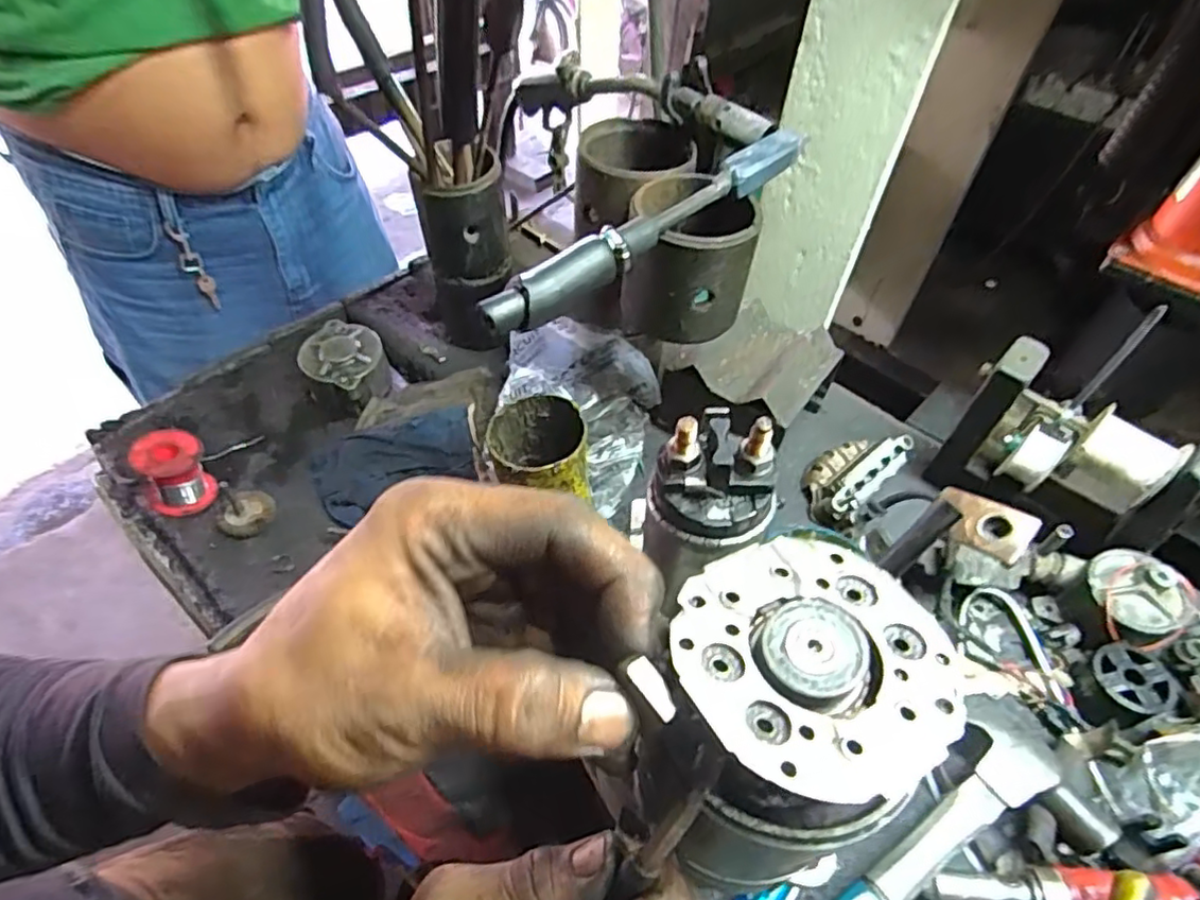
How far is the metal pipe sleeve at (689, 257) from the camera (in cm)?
46.5
